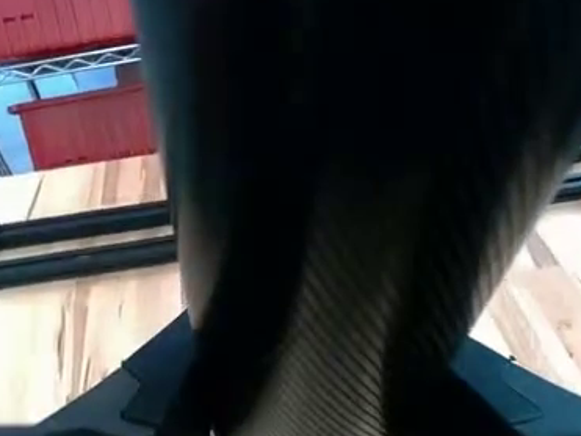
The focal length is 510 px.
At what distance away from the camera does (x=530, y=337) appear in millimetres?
425

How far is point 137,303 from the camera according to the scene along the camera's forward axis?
0.46m

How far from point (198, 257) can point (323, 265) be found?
17 millimetres

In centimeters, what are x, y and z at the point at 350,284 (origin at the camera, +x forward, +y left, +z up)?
(5.5, -0.6, -0.7)

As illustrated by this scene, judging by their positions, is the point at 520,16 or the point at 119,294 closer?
the point at 520,16

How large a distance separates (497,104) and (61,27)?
3.269 feet

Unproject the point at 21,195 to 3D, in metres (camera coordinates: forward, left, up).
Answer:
(0.564, 0.311, 0.026)

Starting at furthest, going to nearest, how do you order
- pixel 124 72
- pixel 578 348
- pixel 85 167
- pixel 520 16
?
1. pixel 124 72
2. pixel 85 167
3. pixel 578 348
4. pixel 520 16

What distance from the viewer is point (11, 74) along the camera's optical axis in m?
0.90

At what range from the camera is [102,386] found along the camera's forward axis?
0.07 meters

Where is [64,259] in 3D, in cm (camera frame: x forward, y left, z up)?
(48.5, 22.3, -4.1)

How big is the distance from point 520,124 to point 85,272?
0.49 meters

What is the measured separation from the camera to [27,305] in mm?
459

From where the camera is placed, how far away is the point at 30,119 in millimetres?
1038

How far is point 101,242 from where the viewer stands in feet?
1.66

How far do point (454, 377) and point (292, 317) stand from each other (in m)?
0.03

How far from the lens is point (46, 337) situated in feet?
1.42

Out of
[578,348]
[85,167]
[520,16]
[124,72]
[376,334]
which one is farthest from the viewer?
[124,72]

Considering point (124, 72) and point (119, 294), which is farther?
point (124, 72)

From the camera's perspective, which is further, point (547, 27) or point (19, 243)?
point (19, 243)

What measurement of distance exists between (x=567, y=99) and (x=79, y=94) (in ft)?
3.67

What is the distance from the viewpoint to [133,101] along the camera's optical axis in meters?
1.06

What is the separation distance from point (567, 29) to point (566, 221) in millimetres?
540
